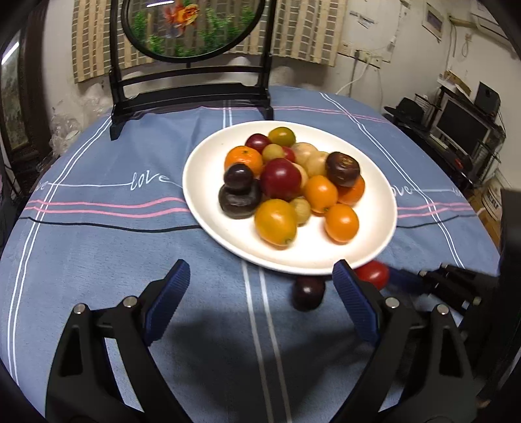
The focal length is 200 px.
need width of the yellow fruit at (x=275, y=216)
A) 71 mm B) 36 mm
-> B
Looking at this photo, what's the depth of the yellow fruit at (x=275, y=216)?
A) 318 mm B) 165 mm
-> B
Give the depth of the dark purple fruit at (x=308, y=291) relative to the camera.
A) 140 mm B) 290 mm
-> A
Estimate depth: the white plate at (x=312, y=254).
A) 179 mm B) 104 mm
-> A
